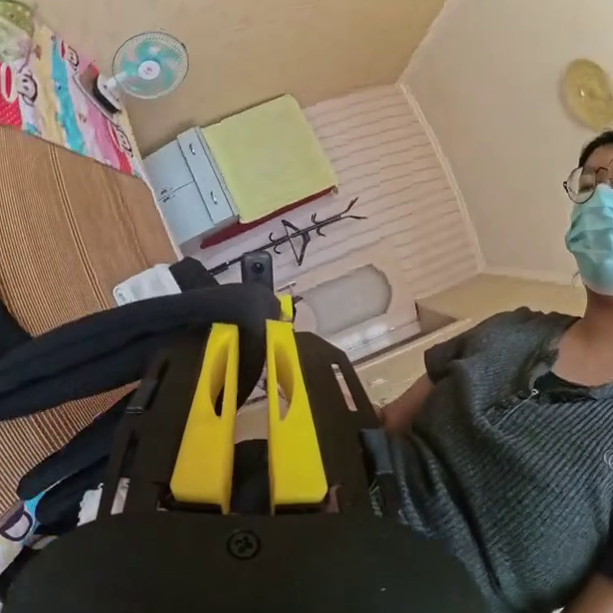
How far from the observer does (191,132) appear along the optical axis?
203.4cm

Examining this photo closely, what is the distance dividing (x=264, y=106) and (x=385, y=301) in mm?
2206

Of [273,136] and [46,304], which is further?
[273,136]

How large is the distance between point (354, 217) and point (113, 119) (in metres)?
2.176

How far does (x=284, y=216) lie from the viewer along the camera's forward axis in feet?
8.392

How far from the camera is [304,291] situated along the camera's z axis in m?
2.776

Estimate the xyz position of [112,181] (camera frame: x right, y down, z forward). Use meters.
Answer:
(-0.701, -0.490, 0.826)

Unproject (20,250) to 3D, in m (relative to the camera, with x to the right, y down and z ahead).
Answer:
(-0.575, -0.132, 0.368)

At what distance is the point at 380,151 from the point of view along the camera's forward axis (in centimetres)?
261.0

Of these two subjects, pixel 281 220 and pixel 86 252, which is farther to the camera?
pixel 281 220

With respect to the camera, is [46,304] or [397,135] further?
[397,135]

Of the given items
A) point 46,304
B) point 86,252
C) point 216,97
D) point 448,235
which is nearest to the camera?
point 46,304

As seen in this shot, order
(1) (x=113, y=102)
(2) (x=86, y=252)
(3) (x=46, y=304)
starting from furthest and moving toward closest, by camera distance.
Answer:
(1) (x=113, y=102)
(2) (x=86, y=252)
(3) (x=46, y=304)

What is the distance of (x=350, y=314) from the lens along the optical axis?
2883mm

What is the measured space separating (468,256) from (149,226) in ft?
10.035

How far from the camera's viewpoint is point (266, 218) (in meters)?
2.483

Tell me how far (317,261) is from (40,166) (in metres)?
2.385

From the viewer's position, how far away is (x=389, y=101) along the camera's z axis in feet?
8.346

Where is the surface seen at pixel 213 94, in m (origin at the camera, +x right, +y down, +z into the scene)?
(-0.690, -1.802, 1.874)

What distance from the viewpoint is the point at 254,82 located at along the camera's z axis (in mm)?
1942

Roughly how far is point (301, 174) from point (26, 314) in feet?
7.579

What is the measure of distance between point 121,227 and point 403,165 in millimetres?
2746

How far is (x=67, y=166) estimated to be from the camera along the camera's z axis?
0.576 metres
